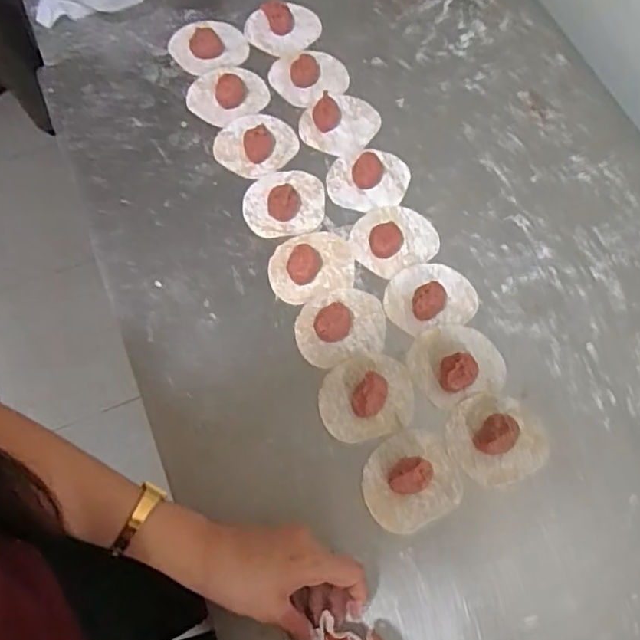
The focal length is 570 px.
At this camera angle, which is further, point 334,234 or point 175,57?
point 175,57

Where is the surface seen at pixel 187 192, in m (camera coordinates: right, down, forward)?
(-0.139, -0.134, 0.611)

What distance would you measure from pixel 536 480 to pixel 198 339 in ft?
1.100

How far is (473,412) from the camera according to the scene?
513 mm

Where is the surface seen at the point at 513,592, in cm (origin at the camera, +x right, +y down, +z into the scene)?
(15.9, 22.4, 45.6)

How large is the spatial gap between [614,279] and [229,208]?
39.9 cm

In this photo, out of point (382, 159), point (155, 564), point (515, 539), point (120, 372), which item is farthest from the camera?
point (120, 372)

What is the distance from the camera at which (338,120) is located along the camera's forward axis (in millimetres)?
641

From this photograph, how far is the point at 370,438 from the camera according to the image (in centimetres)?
50.5

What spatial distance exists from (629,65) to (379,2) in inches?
16.61

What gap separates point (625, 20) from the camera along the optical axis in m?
0.826

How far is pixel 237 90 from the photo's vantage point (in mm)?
659

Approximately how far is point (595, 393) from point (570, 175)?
0.810 ft

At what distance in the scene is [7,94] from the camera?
157.5 centimetres

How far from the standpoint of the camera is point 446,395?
1.706 ft

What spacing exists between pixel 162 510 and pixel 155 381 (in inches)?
6.30

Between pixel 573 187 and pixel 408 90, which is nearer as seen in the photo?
pixel 573 187

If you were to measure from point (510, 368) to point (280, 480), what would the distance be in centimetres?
23.9

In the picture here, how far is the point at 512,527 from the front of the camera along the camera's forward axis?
47.5 centimetres

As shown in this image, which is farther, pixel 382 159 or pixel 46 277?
pixel 46 277

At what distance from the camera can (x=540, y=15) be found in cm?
68.2

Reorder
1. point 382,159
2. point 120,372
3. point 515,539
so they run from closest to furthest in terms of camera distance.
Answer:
point 515,539
point 382,159
point 120,372

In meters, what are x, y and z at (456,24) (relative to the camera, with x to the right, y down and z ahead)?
(0.167, -0.359, 0.691)
